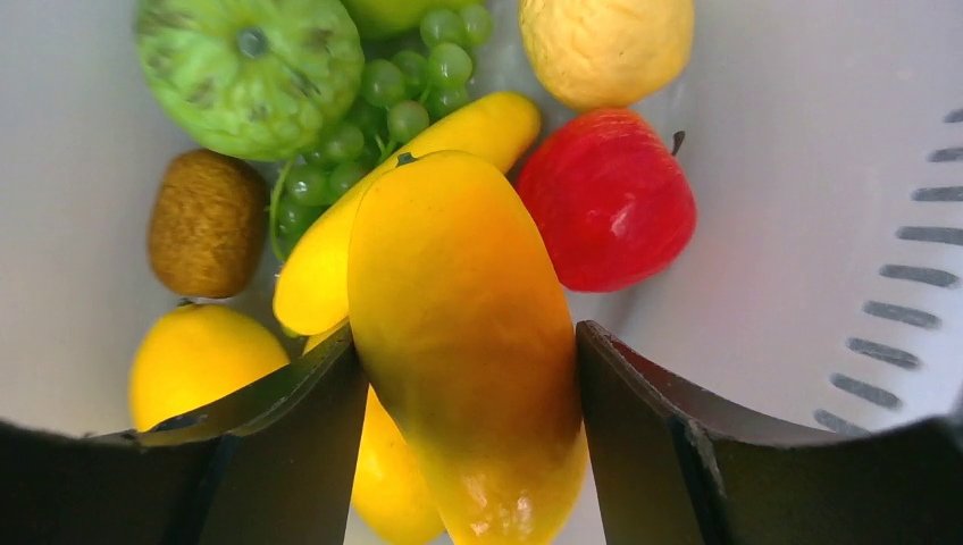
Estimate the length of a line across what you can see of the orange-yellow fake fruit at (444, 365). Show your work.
True size ≈ 5.3 cm
Edges: (377, 394), (569, 314)
Size in pixels = √((569 - 377)² + (394 - 314)²) = 208 px
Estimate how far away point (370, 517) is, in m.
0.205
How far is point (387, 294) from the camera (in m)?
0.116
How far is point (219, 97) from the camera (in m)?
0.161
